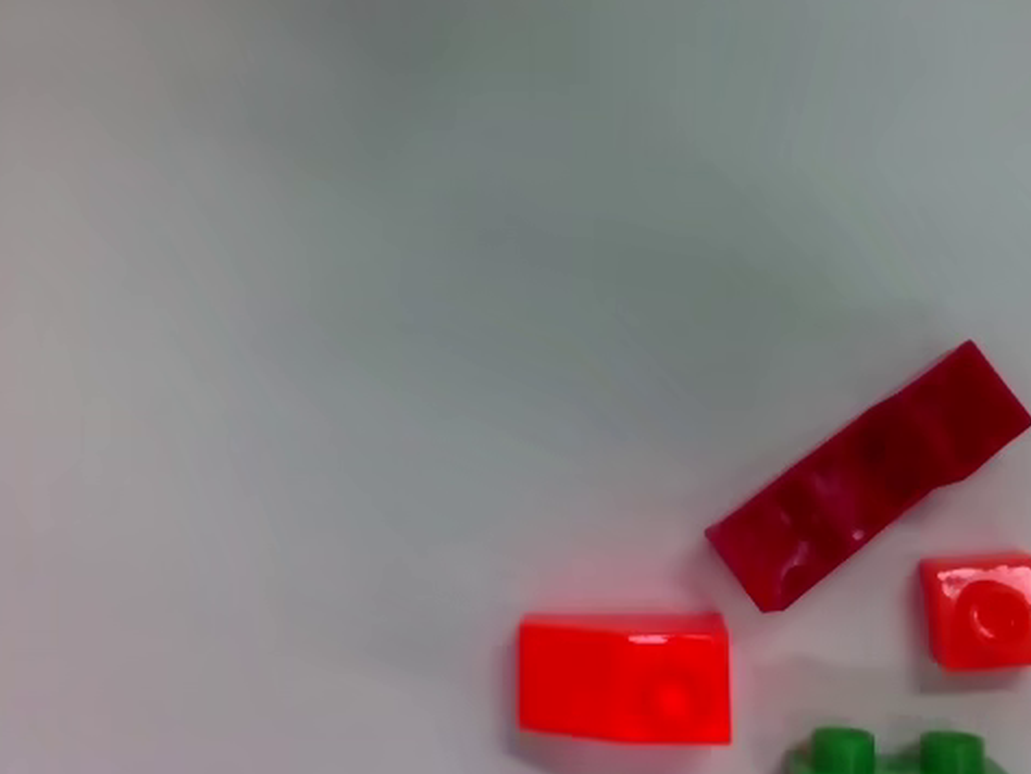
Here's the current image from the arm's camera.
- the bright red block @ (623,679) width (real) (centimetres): 2
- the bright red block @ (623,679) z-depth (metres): 0.19
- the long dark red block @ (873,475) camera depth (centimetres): 20
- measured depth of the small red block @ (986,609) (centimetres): 20
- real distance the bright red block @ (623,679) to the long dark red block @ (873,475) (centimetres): 5
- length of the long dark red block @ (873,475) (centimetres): 5
